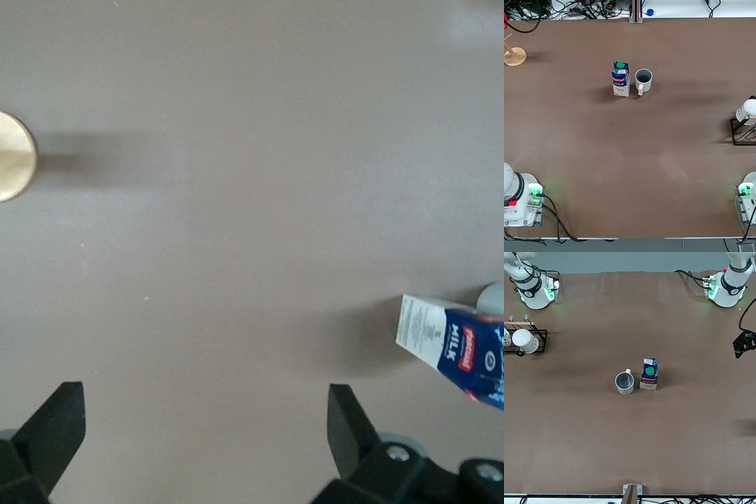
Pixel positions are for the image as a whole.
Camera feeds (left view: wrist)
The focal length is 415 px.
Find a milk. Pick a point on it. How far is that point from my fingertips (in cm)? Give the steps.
Where the fingertips would meet: at (206, 408), depth ≈ 16.4 cm
Milk: at (480, 354), depth ≈ 41.2 cm
Ahead = object depth − fingertip depth = 41.2 − 16.4 = 24.8 cm
Right of the fingertips ≈ 26.0 cm
Down from the fingertips ≈ 4.1 cm
Straight-line distance = √(ahead² + right² + down²) = √(24.8² + 26.0² + 4.1²) = 36.2 cm
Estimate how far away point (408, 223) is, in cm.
57.8
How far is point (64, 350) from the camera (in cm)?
58.2
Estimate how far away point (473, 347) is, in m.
0.421
